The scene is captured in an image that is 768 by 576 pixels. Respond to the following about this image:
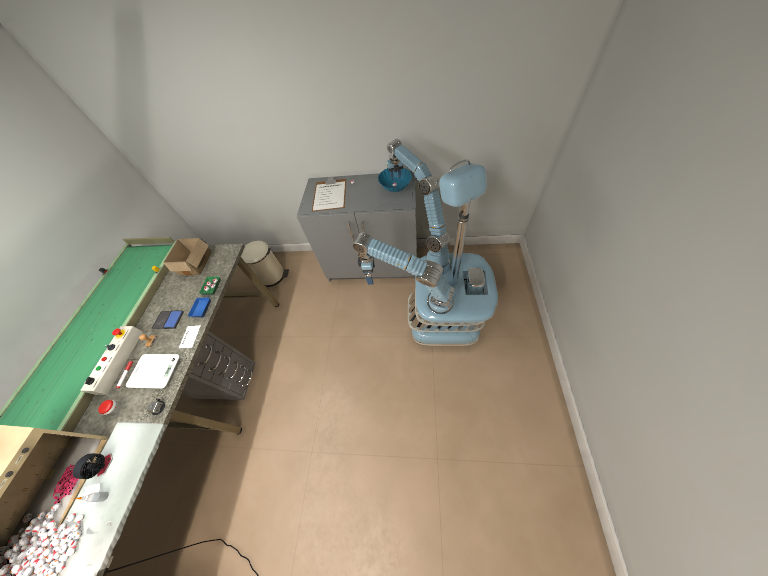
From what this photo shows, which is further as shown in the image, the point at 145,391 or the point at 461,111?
the point at 461,111

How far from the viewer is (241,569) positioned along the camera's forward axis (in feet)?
4.992

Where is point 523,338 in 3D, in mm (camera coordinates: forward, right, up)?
(2054, 1029, -373)

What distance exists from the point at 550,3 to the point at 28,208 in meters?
2.852

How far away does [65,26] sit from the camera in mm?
1432

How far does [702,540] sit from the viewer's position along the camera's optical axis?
3.107 feet

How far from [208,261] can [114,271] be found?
59.6cm

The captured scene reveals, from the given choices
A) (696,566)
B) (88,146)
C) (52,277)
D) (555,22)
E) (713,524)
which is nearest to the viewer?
(713,524)

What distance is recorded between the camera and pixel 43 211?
1.585 meters

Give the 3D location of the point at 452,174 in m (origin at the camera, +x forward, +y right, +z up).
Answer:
(1.152, 0.283, 0.469)

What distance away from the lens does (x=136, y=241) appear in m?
1.883

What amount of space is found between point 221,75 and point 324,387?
80.12 inches

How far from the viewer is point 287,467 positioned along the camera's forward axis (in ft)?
5.793

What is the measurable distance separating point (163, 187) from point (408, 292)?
2.171m

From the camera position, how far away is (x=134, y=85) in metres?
1.643

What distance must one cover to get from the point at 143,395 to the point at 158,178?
5.643 ft

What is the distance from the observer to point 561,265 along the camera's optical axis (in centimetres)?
184.1

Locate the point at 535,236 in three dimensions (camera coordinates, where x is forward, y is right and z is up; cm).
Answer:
(223.7, 121.7, 41.4)

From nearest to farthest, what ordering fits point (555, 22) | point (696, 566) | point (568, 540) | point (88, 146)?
point (696, 566)
point (555, 22)
point (568, 540)
point (88, 146)

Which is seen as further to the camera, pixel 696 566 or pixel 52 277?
pixel 52 277

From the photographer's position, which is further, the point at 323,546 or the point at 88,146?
the point at 88,146

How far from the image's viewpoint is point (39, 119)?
62.02 inches

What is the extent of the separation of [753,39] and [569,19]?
80.0 centimetres
